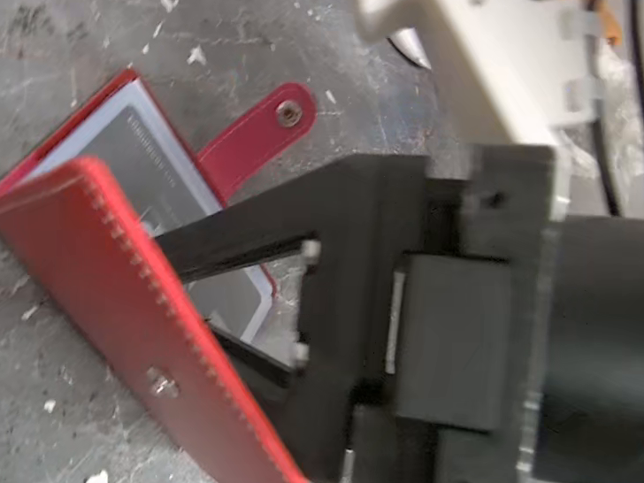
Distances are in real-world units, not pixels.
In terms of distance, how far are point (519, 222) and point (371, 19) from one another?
7.3 cm

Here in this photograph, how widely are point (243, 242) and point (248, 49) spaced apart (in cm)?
17.3

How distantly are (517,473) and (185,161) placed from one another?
163mm

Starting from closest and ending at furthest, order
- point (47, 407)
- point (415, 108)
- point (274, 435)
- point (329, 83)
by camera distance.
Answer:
point (274, 435) → point (47, 407) → point (329, 83) → point (415, 108)

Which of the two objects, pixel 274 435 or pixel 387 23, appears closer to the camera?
pixel 274 435

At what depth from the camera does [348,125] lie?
0.362 meters

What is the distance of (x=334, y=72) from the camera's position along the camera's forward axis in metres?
0.362

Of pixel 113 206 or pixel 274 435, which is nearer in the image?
pixel 113 206

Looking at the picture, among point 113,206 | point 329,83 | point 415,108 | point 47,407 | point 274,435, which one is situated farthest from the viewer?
point 415,108

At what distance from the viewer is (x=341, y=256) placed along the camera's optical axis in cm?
13.1

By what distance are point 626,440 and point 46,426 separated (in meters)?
0.134

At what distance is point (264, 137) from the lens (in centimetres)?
24.7

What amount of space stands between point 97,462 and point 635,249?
0.140 m

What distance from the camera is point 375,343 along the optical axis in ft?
0.425

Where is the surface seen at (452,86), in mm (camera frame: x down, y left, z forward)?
(-35, -29, 160)

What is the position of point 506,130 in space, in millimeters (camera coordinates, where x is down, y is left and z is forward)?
(-21, -36, 139)

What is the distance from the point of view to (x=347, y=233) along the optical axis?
13.2 centimetres

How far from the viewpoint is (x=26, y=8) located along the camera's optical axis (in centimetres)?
18.3

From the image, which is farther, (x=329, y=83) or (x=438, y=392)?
(x=329, y=83)

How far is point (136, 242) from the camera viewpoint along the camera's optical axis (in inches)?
4.08

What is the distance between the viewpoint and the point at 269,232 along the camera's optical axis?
0.454 feet

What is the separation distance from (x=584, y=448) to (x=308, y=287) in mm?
60

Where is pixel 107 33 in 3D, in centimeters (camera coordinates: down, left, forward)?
(-7.2, 7.9, 21.1)
